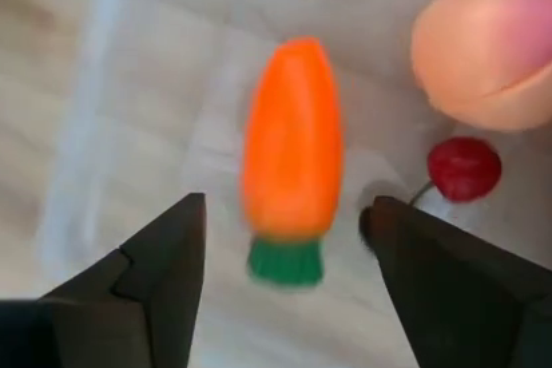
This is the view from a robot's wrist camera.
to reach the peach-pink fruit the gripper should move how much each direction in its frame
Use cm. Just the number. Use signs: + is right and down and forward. +6.8, -3.9, +3.4
